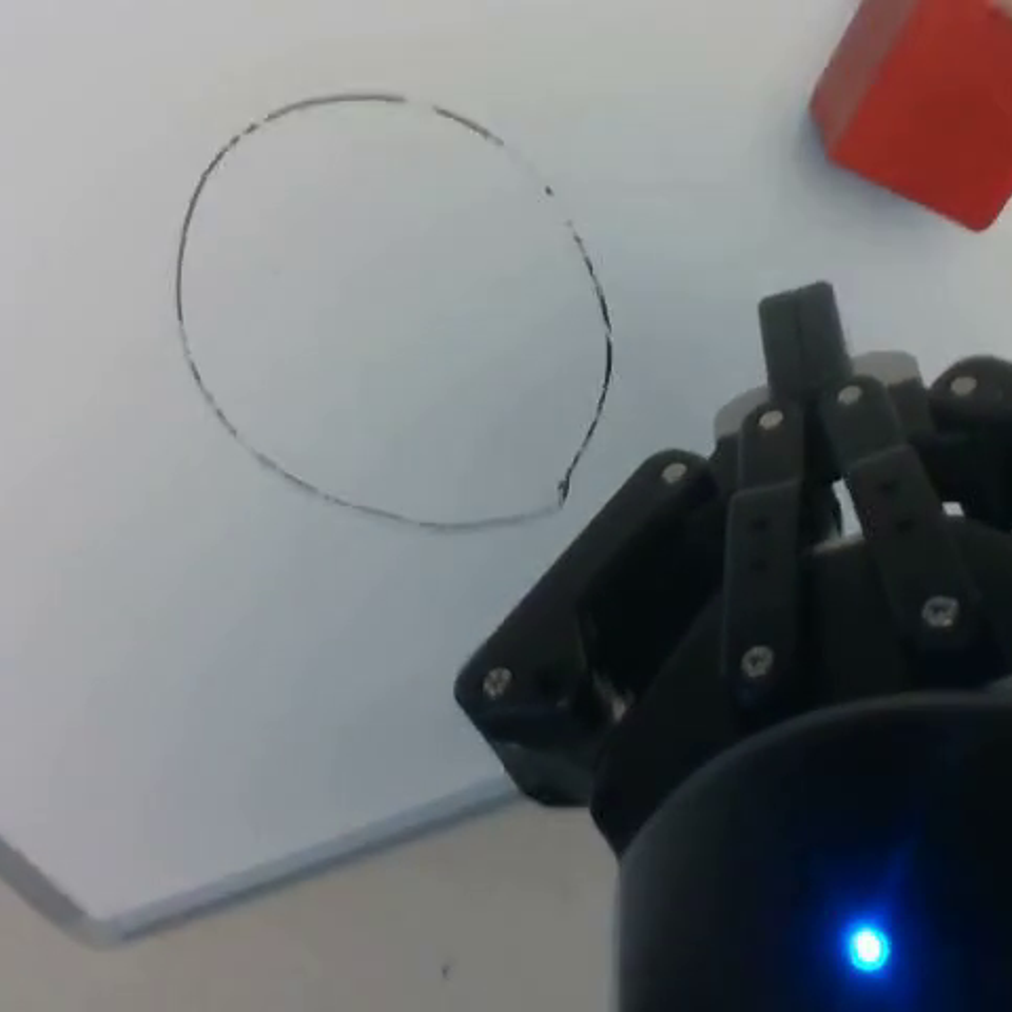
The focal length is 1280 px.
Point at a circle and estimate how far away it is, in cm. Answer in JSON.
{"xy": [391, 296], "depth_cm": 40.1}
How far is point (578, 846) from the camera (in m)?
0.56
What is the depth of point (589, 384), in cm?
41.9
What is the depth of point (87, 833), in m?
0.55
